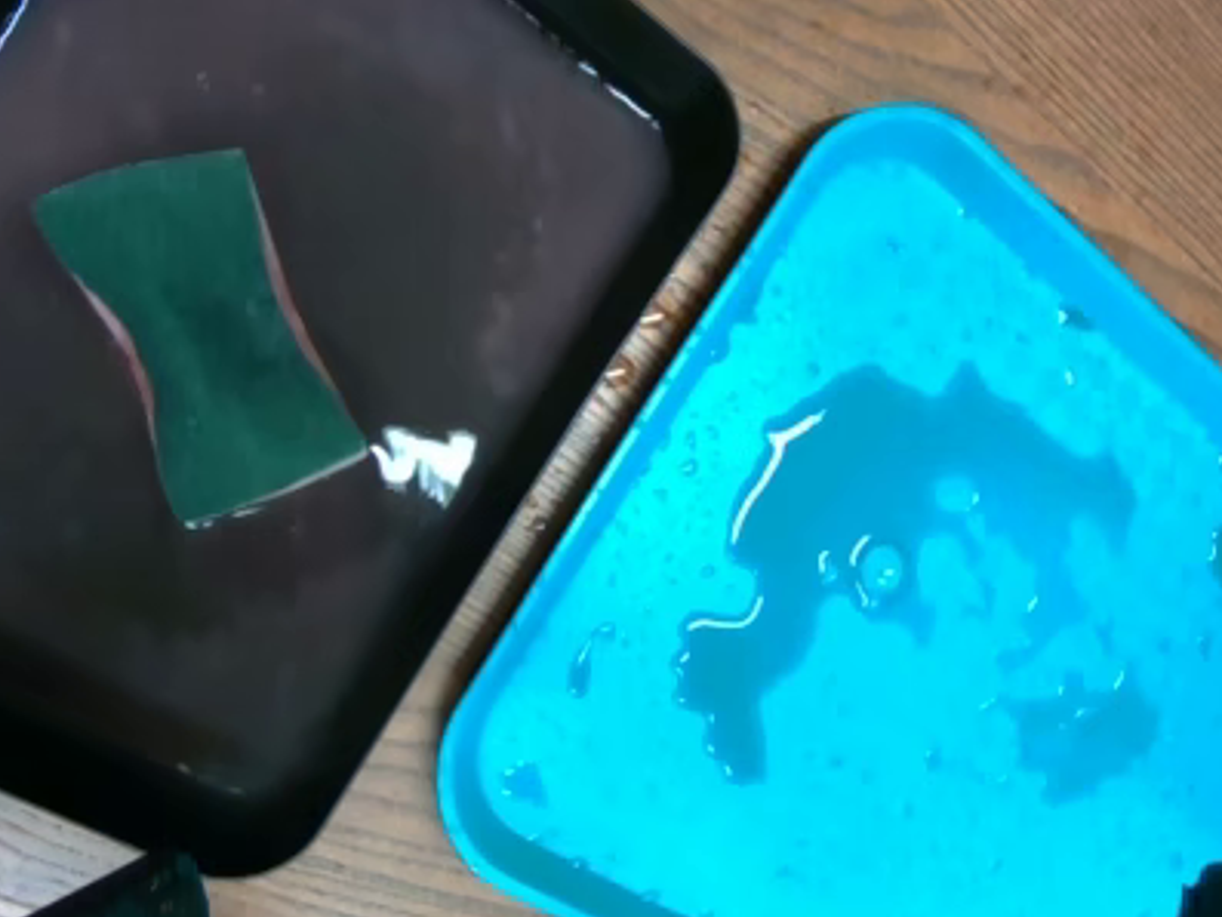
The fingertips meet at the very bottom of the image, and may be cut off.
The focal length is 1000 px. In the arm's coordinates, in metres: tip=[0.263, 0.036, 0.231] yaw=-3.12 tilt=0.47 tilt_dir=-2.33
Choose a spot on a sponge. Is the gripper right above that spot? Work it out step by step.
Sponge: pixel (152, 229)
Going straight down, the gripper lands at: (434, 567)
Offset right in the picture ~ -0.071 m
Offset up in the picture ~ 0.095 m
Picture right, in the arm's axes = (cos(yaw), sin(yaw)) = (cos(-3.12), sin(-3.12)) = (-1.000, -0.022)
Picture up, in the arm's axes = (-sin(yaw), cos(yaw)) = (0.022, -1.000)
Move = offset right * picture right + offset up * picture up = -0.071 * (-1.000, -0.022) + 0.095 * (0.022, -1.000) = (0.073, -0.093) m
Goal = tip + move = (0.263, 0.036) + (0.073, -0.093) = (0.336, -0.057) m
Distance to move = sqrt(0.073**2 + (-0.093)**2) = 0.118 m
Lined up (within 0.02 m)? 0.118 >= 0.02, so no
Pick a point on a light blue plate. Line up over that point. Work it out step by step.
Light blue plate: pixel (980, 647)
Going straight down, the gripper lands at: (434, 567)
Offset right in the picture ~ 0.205 m
Offset up in the picture ~ -0.039 m
Picture right, in the arm's axes = (cos(yaw), sin(yaw)) = (cos(-3.12), sin(-3.12)) = (-1.000, -0.022)
Picture up, in the arm's axes = (-sin(yaw), cos(yaw)) = (0.022, -1.000)
Move = offset right * picture right + offset up * picture up = 0.205 * (-1.000, -0.022) + (-0.039) * (0.022, -1.000) = (-0.206, 0.034) m
Goal = tip + move = (0.263, 0.036) + (-0.206, 0.034) = (0.057, 0.070) m
Distance to move = sqrt((-0.206)**2 + 0.034**2) = 0.209 m
Lined up to begin with (within 0.02 m)? 0.209 >= 0.02, so no
